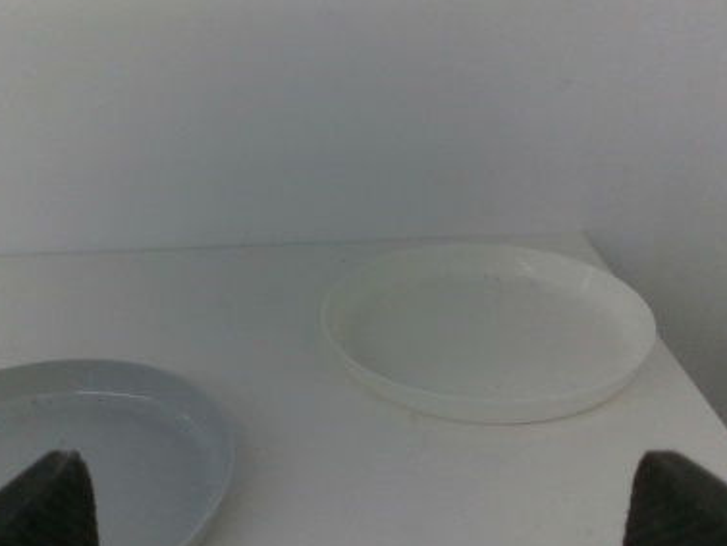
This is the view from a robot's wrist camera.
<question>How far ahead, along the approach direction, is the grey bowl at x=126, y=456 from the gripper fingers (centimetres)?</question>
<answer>27.0cm or so.</answer>
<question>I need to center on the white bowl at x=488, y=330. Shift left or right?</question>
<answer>Easy: right.</answer>
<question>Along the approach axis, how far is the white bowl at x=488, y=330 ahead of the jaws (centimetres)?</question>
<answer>Around 39.4cm to go.</answer>
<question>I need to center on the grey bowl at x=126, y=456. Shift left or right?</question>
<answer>Left for the grey bowl at x=126, y=456.</answer>
